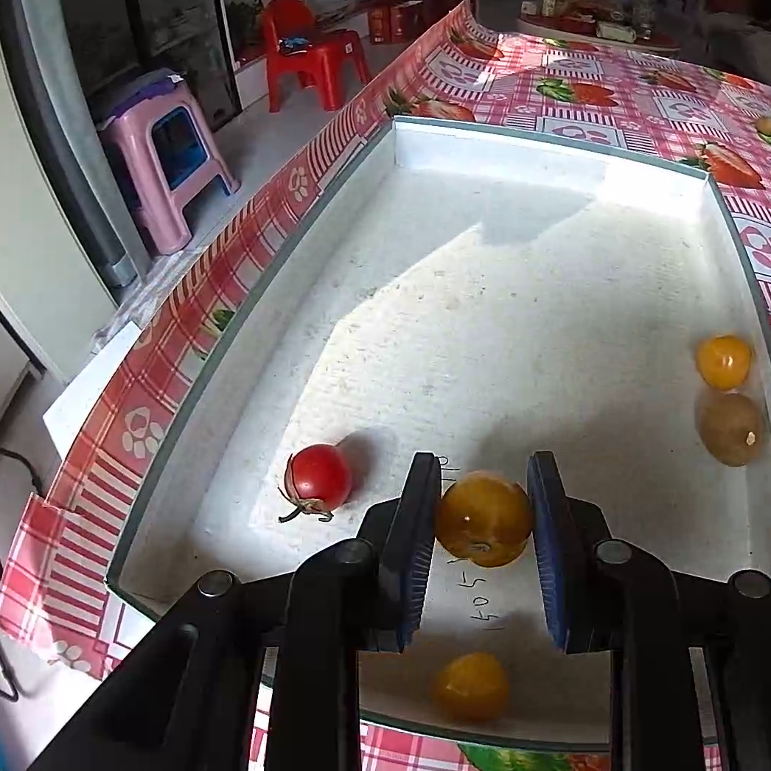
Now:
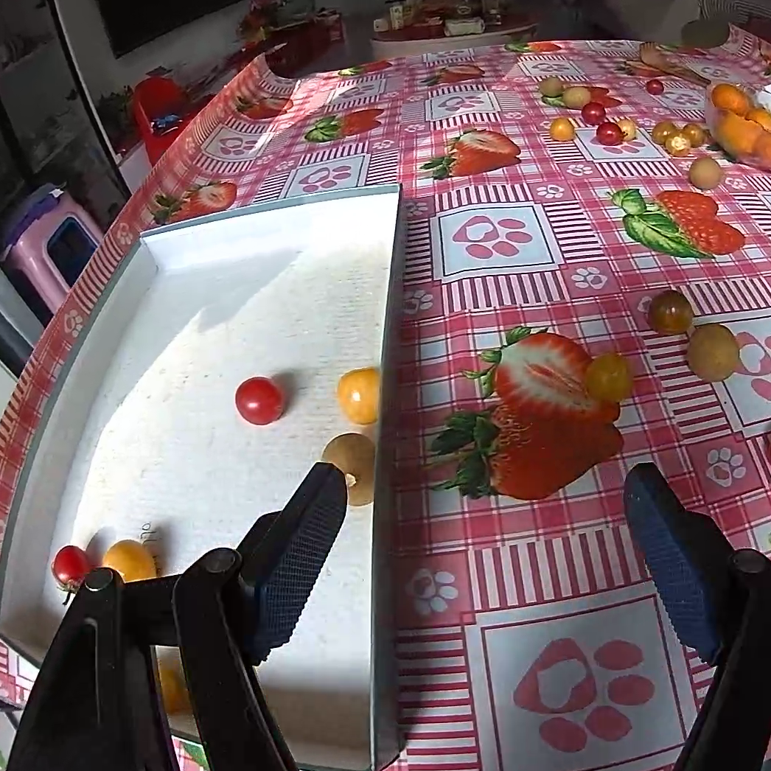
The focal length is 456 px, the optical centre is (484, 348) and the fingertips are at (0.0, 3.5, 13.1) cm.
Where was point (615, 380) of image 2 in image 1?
out of view
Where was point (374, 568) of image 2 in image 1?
out of view
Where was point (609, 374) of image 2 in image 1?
out of view
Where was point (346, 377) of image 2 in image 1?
[718, 341]
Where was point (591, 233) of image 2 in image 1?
out of view
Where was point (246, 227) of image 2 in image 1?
[527, 153]
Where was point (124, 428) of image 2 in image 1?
[380, 327]
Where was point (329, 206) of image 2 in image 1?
[625, 165]
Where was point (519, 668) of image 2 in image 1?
out of view
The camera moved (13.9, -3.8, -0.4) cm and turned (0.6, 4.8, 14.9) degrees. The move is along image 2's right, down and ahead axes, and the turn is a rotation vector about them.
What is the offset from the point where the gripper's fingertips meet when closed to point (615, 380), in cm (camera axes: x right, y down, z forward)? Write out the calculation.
Match in image 1: out of view, so can't triangulate
Depth by eye ≈ 18.6 cm
Right of the camera ≈ 5.5 cm
Down from the camera ≈ 1.4 cm
Offset = (right, down, depth) − fingertips = (5.5, 1.4, 18.6) − (0.0, 3.5, 13.1) = (5.5, -2.1, 5.5) cm
Would the fingertips close on that exact spot? no
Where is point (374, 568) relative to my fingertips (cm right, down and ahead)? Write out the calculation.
Match in image 1: out of view, so can't triangulate
Depth by eye ≈ 12.4 cm
Right of the camera ≈ -3.3 cm
Down from the camera ≈ 6.7 cm
Offset = (right, down, depth) − fingertips = (-3.3, 6.7, 12.4) − (0.0, 3.5, 13.1) = (-3.3, 3.2, -0.7) cm
Would the fingertips close on that exact spot? no
